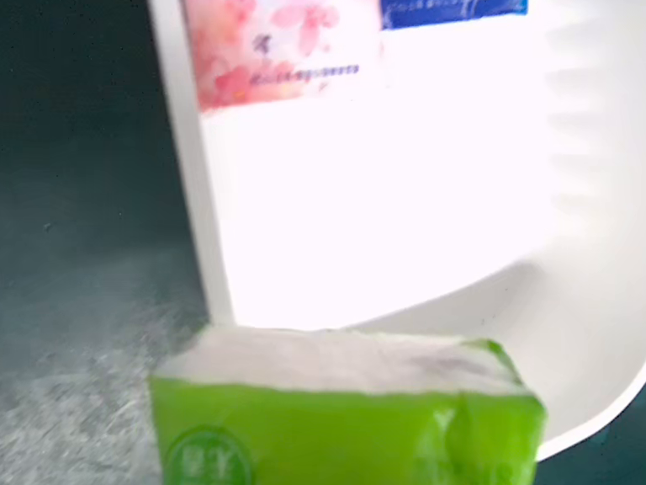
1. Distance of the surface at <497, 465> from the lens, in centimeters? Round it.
6 centimeters.
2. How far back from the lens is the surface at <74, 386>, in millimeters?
190 millimeters.
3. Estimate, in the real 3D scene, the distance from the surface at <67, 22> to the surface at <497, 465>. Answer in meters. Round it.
0.17 meters.
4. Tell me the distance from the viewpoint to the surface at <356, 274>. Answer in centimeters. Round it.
22 centimeters.
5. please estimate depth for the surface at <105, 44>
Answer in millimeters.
174 millimeters.
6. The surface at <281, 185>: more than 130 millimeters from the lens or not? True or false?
True.
